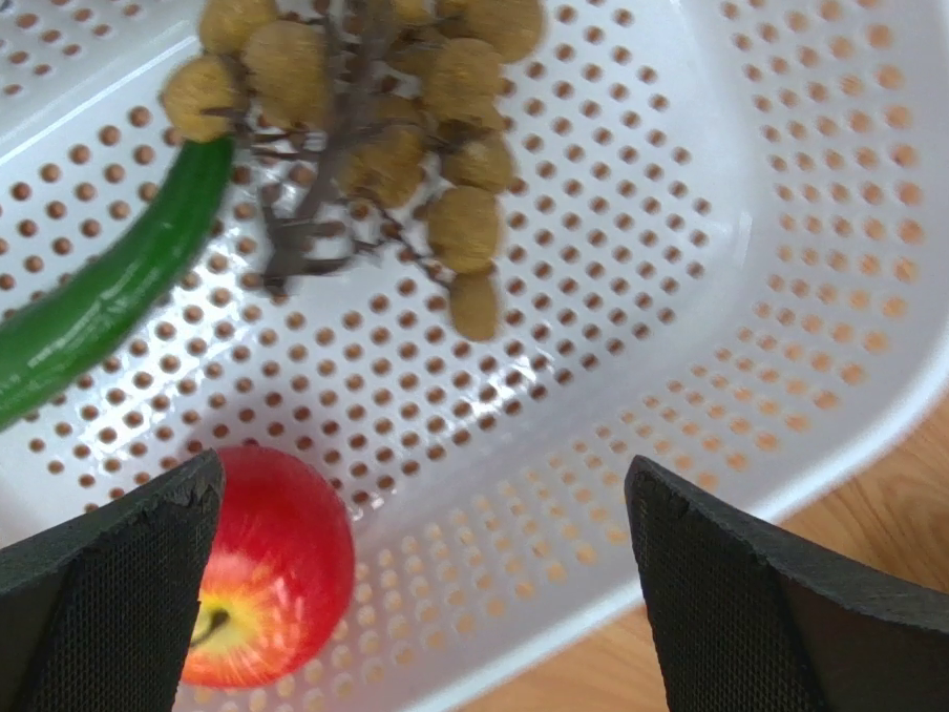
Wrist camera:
Query: To narrow the gripper's gap from the basket located at (849, 363), is a move to the left or to the right needed?
Result: right
Query: Considering only the image, should the apple be slid left or right to align with the gripper?
Result: right
Query: To be placed on the grapes, does the basket located at (849, 363) have to go down or up in the frame?
Result: up
Query: To place the green veg at the apple, would a person move it down or up in the picture?
Result: down
Query: Is the gripper located left or right of the green veg in the camera view?
Result: right
Query: Which side of the grapes is the basket located at (849, 363) on in the image, left or right?
Result: right
